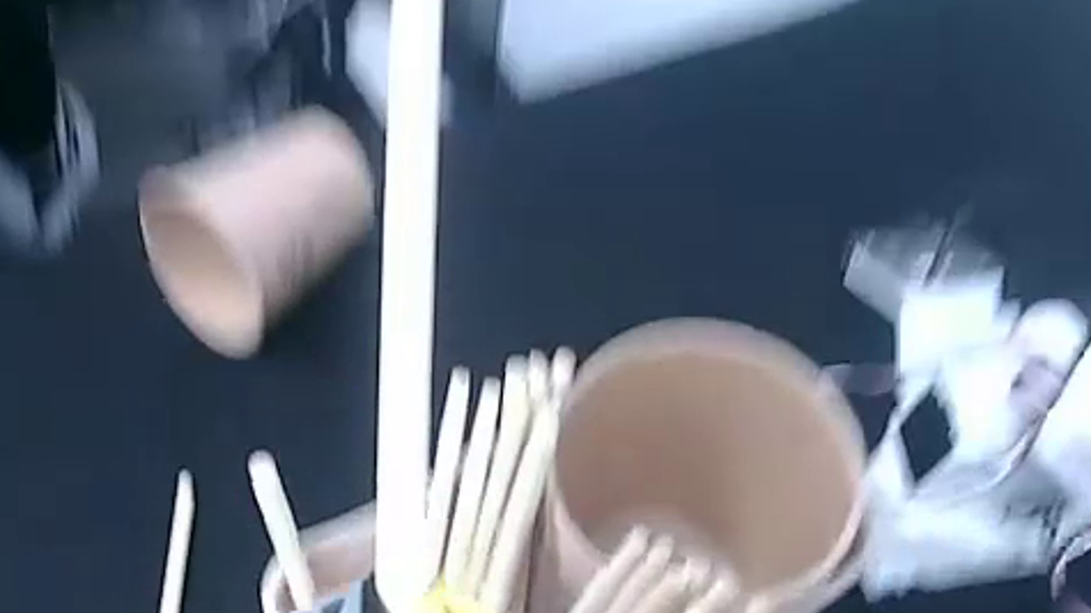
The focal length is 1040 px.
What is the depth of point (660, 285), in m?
0.512
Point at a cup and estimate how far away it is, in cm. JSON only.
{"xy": [253, 221], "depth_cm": 44.4}
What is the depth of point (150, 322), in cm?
49.1
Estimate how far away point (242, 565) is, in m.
0.430
